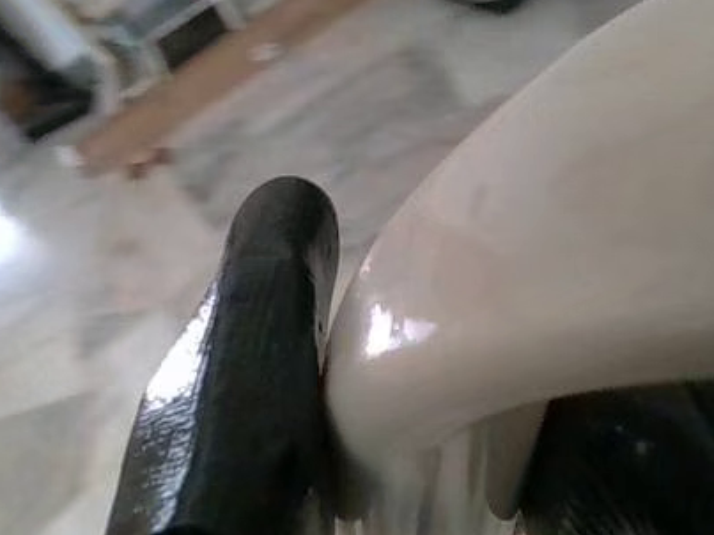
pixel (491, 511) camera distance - 7.1 centimeters
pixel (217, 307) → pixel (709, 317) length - 4.1 centimeters
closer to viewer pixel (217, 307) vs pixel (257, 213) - Pixel (217, 307)
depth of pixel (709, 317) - 5.6 centimeters
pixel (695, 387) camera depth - 6.6 centimeters
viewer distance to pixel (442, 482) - 6.7 centimeters
